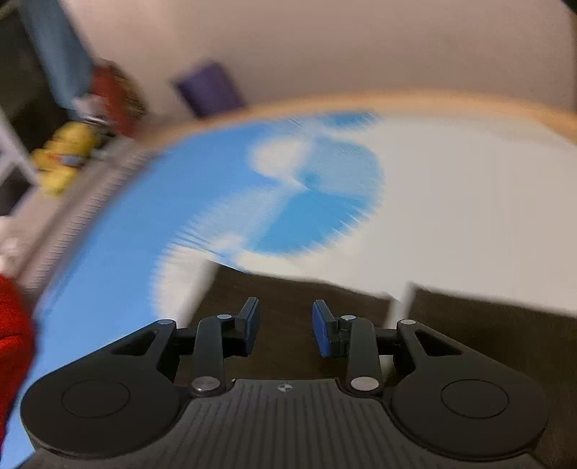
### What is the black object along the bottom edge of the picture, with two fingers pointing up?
It is the gripper.

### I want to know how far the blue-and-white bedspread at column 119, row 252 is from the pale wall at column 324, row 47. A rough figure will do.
86 cm.

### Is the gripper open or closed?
The gripper is open, with a gap between its fingers.

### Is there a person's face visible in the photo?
No, there is no face visible in the photo.

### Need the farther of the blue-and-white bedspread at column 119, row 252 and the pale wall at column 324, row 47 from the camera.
The pale wall.

